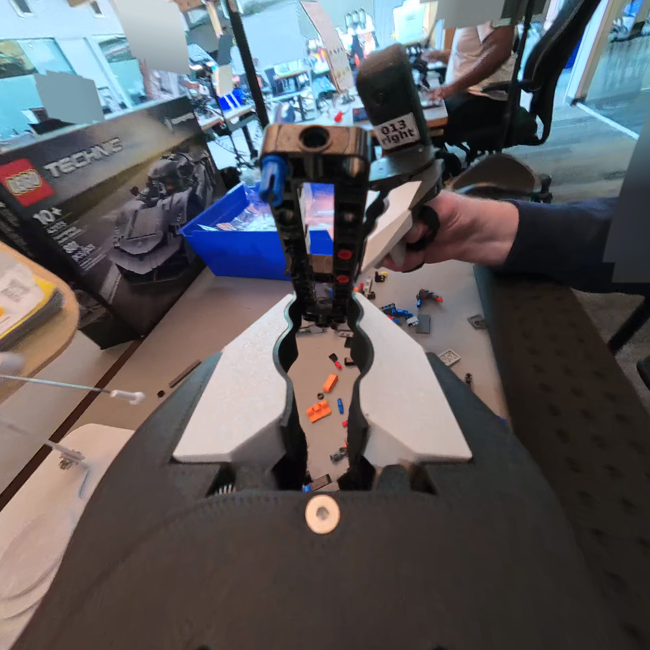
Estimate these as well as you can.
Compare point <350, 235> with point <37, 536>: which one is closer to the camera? Point <350, 235>.
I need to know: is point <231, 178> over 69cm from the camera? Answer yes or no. Yes.
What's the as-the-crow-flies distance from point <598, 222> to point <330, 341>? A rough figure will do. 33cm.
